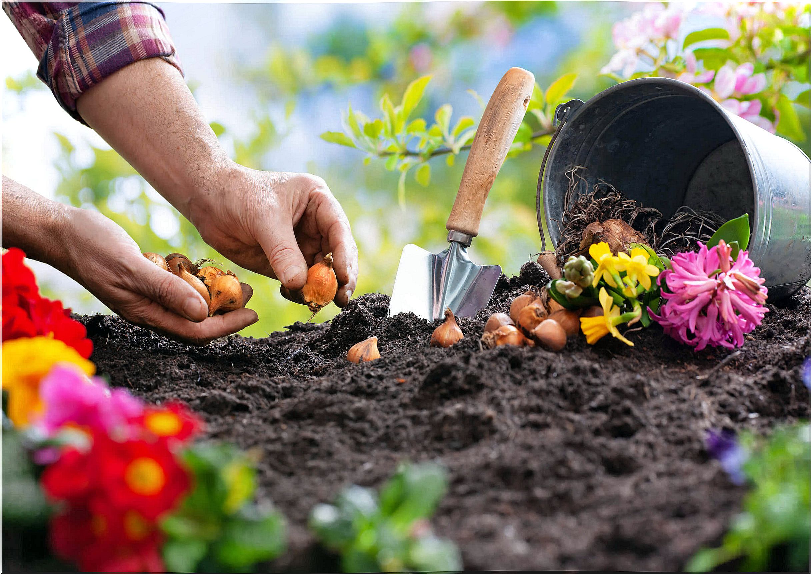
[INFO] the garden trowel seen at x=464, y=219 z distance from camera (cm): 67.3
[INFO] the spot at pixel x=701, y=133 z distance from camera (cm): 69.8
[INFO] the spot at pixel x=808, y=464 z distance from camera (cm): 34.7
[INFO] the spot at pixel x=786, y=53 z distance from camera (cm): 71.6
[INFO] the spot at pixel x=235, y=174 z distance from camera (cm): 65.4
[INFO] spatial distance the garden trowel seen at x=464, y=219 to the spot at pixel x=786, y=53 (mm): 326
